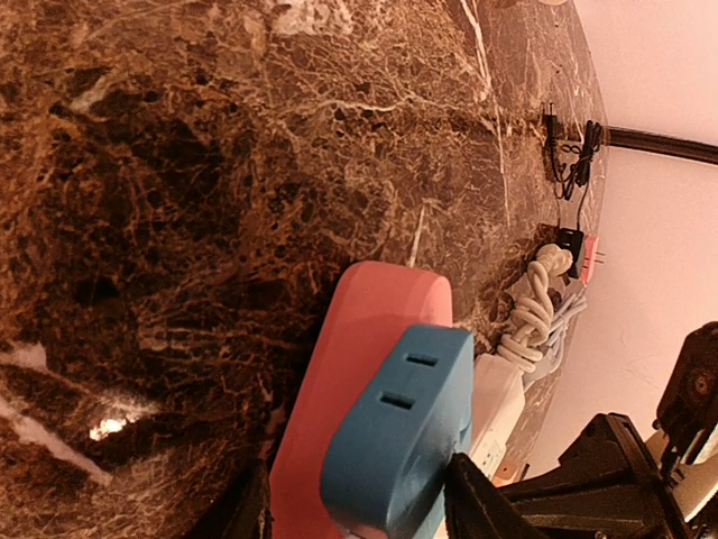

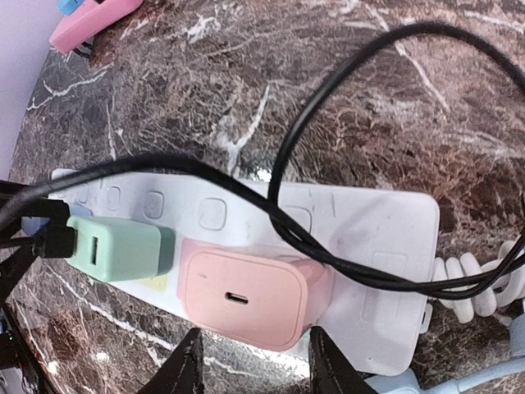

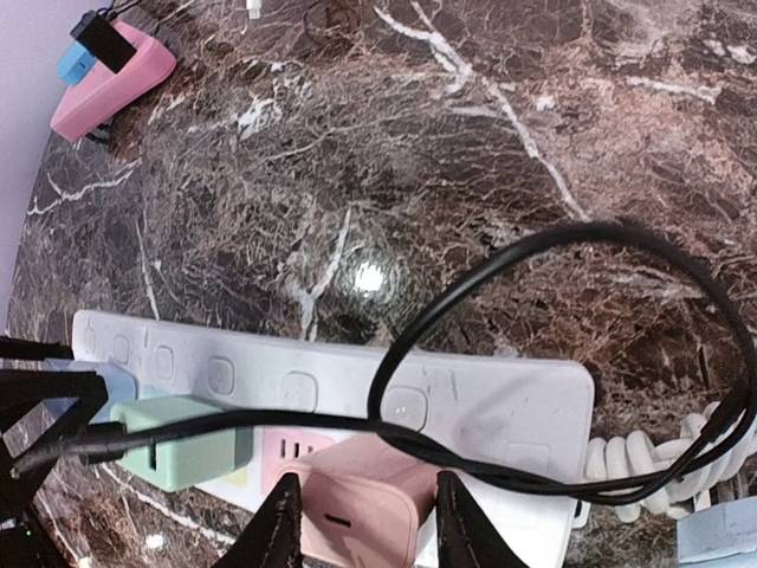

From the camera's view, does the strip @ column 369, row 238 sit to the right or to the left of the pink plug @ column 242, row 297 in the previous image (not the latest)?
Right.

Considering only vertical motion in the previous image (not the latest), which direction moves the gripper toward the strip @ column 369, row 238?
Up.

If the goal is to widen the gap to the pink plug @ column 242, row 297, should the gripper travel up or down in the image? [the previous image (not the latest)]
Down.

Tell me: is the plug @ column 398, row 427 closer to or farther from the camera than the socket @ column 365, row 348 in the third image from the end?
Closer.

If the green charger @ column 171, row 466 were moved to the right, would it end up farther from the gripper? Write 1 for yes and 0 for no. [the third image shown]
0

